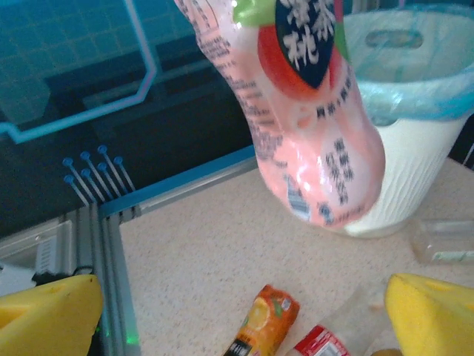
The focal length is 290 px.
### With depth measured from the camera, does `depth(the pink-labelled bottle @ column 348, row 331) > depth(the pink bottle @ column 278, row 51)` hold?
yes

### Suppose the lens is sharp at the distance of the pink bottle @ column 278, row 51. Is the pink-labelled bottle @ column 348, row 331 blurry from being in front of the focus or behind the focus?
behind the focus

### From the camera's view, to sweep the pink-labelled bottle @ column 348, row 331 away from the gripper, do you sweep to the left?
no

